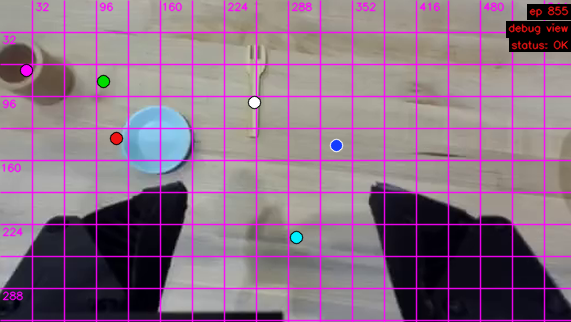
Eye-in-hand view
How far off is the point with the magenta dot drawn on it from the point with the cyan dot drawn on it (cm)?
35.9

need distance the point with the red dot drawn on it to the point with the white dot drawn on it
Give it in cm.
16.6

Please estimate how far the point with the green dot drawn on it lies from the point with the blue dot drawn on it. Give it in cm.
28.6

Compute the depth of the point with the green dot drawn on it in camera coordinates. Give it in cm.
47.6

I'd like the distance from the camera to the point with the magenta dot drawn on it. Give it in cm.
45.2

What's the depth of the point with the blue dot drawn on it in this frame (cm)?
46.7

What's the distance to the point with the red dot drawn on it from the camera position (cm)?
46.6

